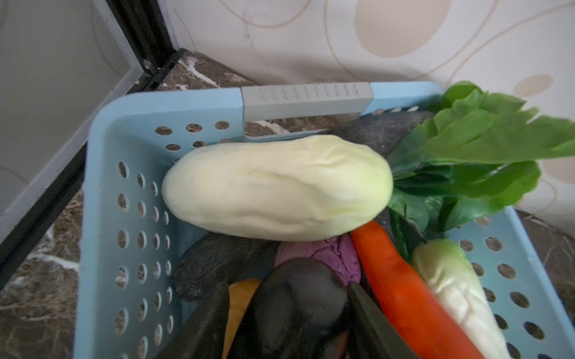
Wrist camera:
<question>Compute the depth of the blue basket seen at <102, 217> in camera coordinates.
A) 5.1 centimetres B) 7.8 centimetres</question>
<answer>B</answer>
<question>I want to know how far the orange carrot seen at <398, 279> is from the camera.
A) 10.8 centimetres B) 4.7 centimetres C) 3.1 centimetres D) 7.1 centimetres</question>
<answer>A</answer>
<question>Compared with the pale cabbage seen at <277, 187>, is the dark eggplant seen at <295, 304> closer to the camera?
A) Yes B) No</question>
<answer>A</answer>
